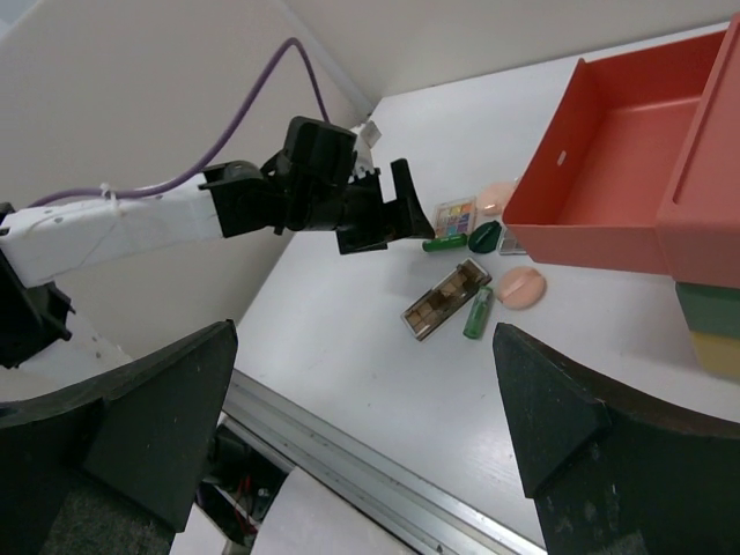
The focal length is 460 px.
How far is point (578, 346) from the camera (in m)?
0.479
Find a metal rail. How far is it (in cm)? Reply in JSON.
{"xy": [382, 460], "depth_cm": 54.5}
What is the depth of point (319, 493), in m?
0.557
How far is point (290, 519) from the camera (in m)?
0.557
